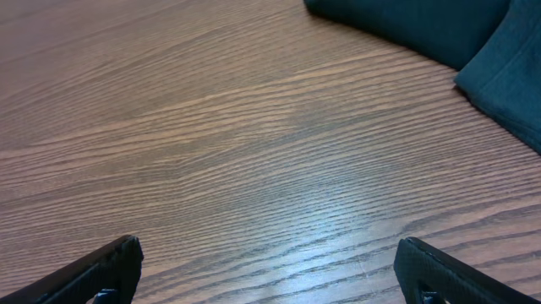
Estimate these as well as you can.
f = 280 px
What's the remaining forward stroke to the shirt at pixel (510, 83)? Tell me briefly. Still 126 mm.
Figure out whether the shirt at pixel (510, 83) lies left or right of the hand. Answer in a sentence. That's right.
In the wrist-mounted camera's picture, how far above or below the tool's aim does the shirt at pixel (510, 83) appear? Tell me briefly. Looks like 35 mm up.
